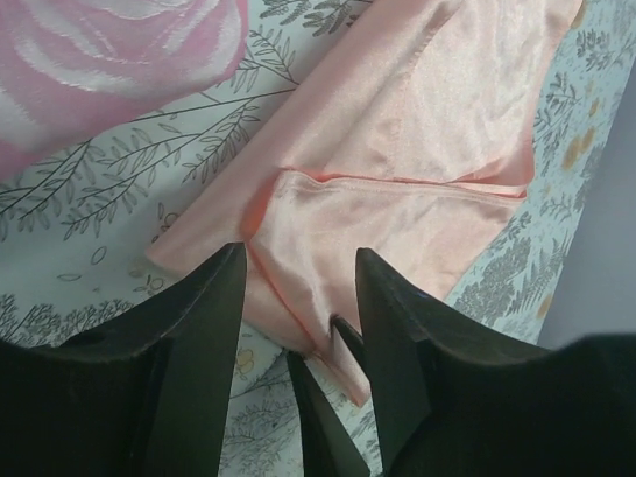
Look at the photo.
**Question:** Does the hand's line of travel pass the shiny cloth at <396, 155> at a distance of 2 inches or less?
**Answer:** nope

**Question:** Quick check: fingertips to the shiny cloth at <396, 155>, along the approach axis, how far?
**Answer:** 4.2 inches

